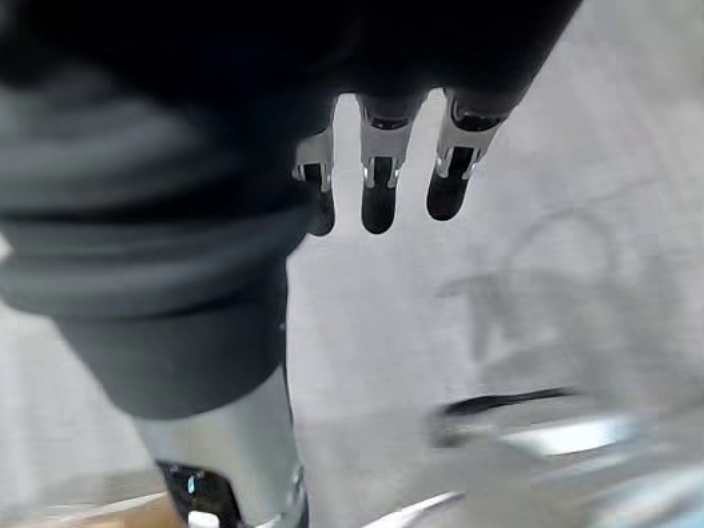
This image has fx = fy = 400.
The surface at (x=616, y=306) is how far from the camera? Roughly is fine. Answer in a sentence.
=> Judging by eye, the surface at (x=616, y=306) is 43 cm from the camera.
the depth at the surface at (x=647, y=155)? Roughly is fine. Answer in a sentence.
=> Judging by eye, the surface at (x=647, y=155) is 45 cm from the camera.
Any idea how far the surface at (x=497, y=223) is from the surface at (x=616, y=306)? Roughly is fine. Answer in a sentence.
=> The straight-line distance between the surface at (x=497, y=223) and the surface at (x=616, y=306) is 15 cm.
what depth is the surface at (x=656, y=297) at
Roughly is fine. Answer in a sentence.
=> Relative to the camera, the surface at (x=656, y=297) sits at a depth of 42 cm.
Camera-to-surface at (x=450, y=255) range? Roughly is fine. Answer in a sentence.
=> In this image, the depth of the surface at (x=450, y=255) is roughly 49 cm.
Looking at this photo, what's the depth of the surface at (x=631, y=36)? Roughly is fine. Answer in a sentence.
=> From the lens, the surface at (x=631, y=36) is about 48 cm away.
